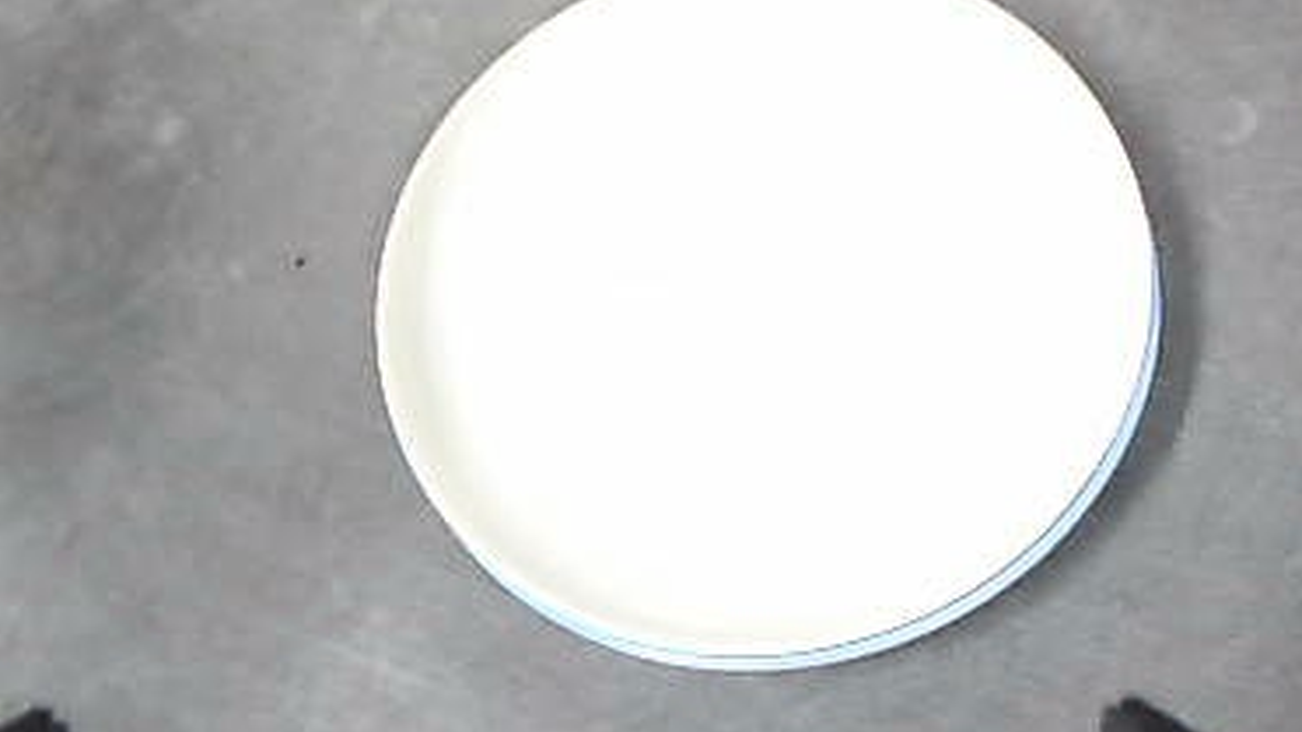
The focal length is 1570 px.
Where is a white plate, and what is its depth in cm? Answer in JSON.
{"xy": [771, 295], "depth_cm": 44.5}
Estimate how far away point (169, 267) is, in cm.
50.1
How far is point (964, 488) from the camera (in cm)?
40.5
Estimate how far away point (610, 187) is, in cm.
46.8
